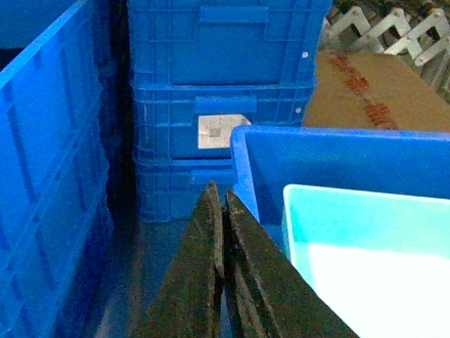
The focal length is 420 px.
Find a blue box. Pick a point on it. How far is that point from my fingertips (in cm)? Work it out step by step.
Where the fingertips would meet: pixel (217, 208), depth ≈ 10.0 cm
Blue box: pixel (192, 37), depth ≈ 63.3 cm
Forward = object depth - fingertip depth = 63.3 - 10.0 = 53.3 cm
Right of the fingertips ≈ 0.9 cm
Down from the fingertips ≈ -13.9 cm
Straight-line distance = sqrt(forward^2 + right^2 + down^2) = sqrt(53.3^2 + 0.9^2 + (-13.9)^2) = 55.1 cm
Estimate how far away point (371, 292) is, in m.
0.52
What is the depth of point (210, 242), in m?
0.08
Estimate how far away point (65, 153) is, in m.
0.52
